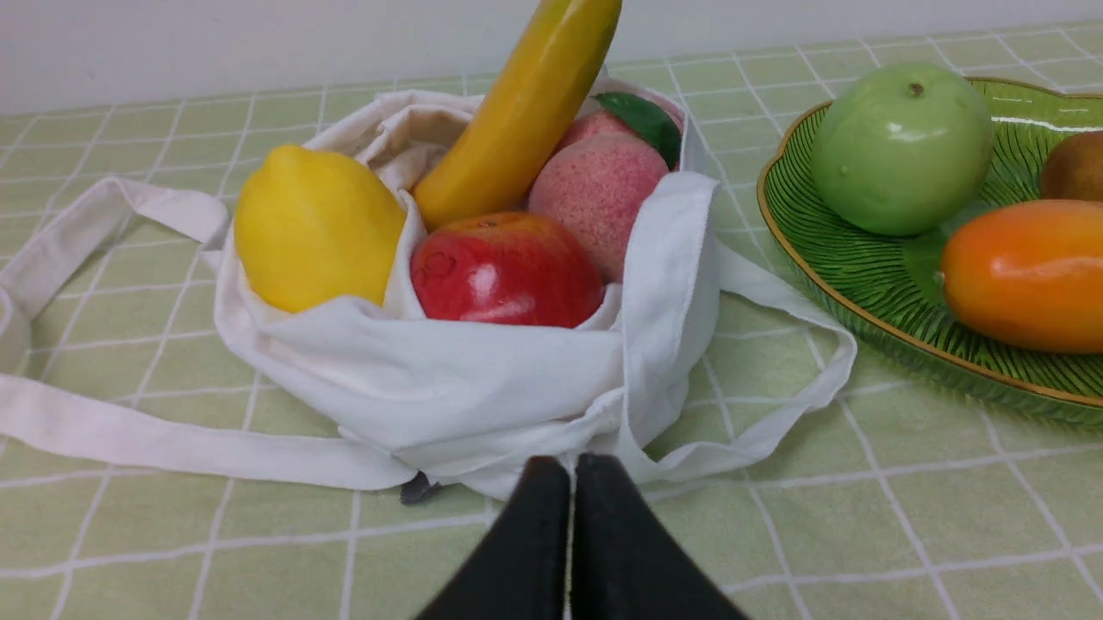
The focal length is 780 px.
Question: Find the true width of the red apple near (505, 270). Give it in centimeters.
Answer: 6.6 cm.

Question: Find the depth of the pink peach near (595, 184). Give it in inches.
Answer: 11.6 in.

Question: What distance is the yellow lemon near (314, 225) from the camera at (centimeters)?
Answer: 27.1 cm.

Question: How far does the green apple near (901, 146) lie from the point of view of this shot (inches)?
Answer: 13.4 in.

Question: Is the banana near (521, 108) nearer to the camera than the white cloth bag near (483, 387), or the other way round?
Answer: The white cloth bag.

